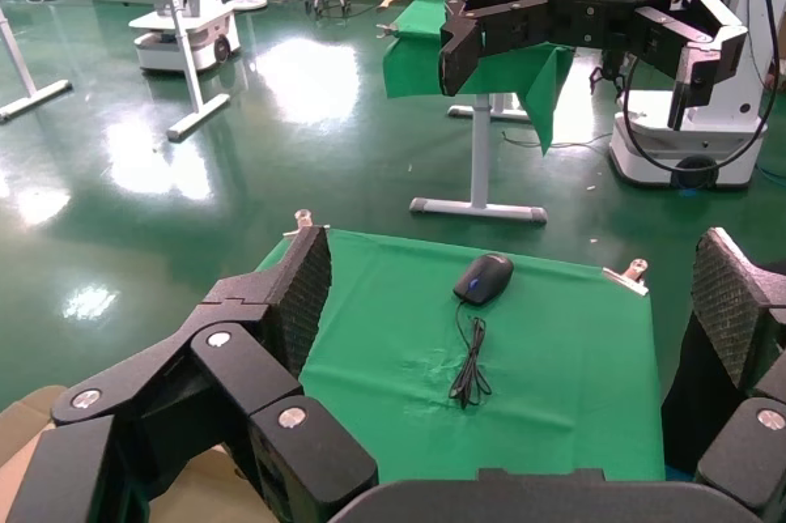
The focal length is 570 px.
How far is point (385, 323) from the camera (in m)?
0.775
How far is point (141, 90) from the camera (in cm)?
351.8
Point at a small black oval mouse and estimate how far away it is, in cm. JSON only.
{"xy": [484, 276], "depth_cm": 82.2}
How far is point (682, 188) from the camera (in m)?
2.622
